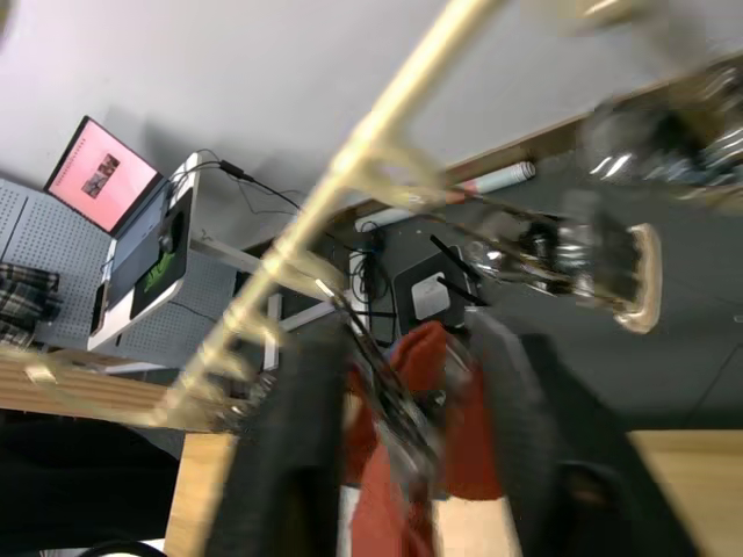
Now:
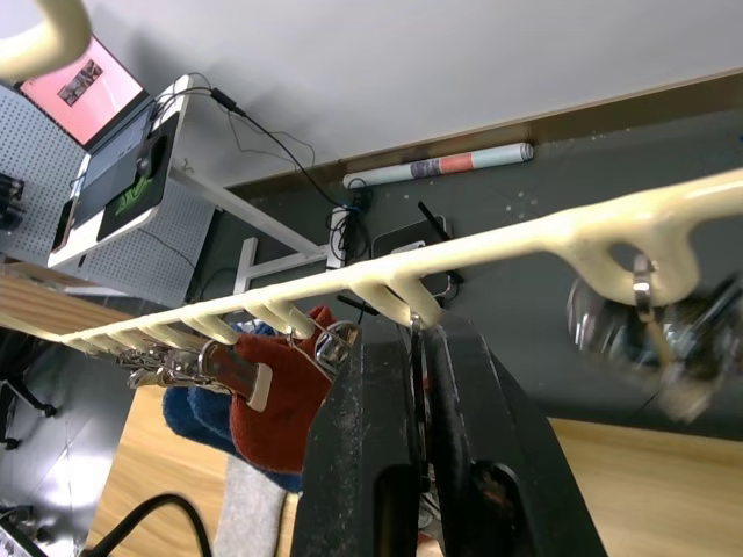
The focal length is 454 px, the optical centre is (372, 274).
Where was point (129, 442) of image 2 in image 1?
[179, 513]
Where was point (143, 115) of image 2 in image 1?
[160, 195]
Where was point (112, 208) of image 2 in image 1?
[140, 286]
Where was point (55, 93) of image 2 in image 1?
[79, 188]
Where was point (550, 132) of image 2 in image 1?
[549, 147]
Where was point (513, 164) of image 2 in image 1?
[517, 184]
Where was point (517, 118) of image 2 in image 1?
[511, 141]
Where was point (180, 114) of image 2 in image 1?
[193, 189]
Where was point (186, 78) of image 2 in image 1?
[195, 155]
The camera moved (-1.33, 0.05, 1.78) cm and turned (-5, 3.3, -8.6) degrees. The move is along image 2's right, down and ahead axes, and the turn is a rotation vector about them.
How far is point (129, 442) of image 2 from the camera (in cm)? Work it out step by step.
Same point in image 1: (179, 513)
Lens distortion: small
Corrected for the turn = (179, 513) rotated by (5, -3.3, 8.6) degrees = (125, 438)
Disparity in x = 125 - 129 = -4 px, too small to triangulate
Depth by eye: about 58.9 cm
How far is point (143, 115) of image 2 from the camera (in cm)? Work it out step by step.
Same point in image 1: (160, 195)
Lens distortion: small
Corrected for the turn = (160, 195) rotated by (5, -3.3, 8.6) degrees = (140, 116)
Disparity in x = 140 - 143 = -3 px, too small to triangulate
Depth by eye: about 111.8 cm
